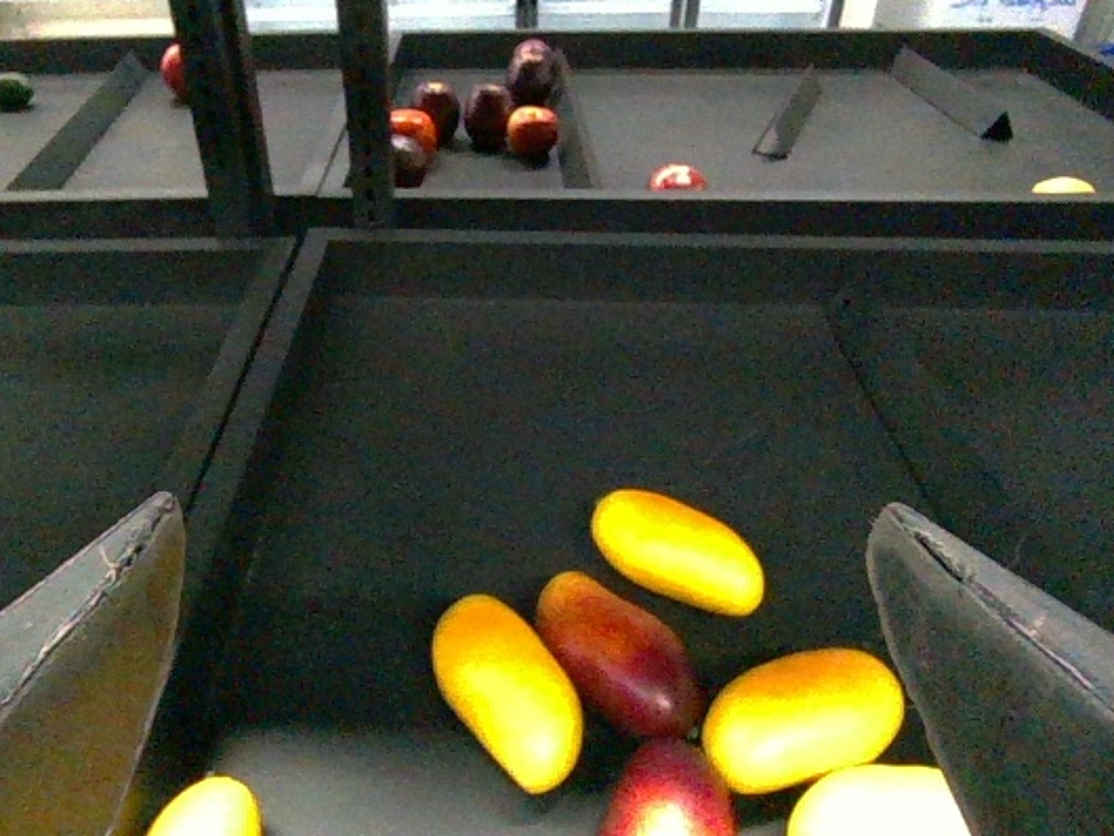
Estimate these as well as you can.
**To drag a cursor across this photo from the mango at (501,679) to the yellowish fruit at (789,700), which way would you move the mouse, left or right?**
Right.

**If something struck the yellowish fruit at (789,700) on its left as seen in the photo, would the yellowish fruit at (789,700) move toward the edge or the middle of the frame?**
The edge.

